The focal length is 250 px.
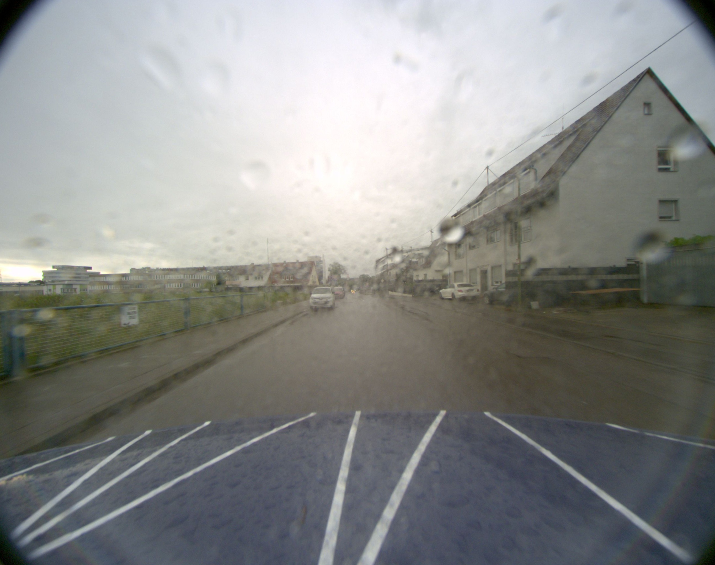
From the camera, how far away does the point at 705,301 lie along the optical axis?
30.3 feet

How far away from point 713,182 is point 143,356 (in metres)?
26.4

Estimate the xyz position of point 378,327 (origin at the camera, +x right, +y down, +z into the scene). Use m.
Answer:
(0.73, 1.60, 9.57)

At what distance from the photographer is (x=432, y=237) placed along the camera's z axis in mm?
43505

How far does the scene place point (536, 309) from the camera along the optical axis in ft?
36.8

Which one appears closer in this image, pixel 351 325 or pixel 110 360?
pixel 110 360

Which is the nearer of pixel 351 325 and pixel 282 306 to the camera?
pixel 351 325

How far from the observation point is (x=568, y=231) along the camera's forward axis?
13349mm

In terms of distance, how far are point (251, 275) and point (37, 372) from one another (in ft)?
222

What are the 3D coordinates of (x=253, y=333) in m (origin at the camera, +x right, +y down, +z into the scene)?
(-3.63, 1.64, 8.60)

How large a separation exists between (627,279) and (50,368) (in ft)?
62.5

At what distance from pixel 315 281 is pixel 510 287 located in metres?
59.5

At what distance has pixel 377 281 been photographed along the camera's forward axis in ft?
216

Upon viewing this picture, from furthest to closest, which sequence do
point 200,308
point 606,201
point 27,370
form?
1. point 606,201
2. point 200,308
3. point 27,370

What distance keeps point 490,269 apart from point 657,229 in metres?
8.83

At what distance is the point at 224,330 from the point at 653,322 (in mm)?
14243

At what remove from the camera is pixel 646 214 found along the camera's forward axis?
44.1ft

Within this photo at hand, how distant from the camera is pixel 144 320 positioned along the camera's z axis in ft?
21.6

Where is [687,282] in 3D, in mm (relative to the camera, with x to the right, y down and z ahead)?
(12716, -127, 9705)

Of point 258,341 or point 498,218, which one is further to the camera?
point 498,218

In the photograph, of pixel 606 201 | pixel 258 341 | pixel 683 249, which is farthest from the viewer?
pixel 606 201

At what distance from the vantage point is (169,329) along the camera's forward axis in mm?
7679

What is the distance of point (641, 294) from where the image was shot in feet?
36.8
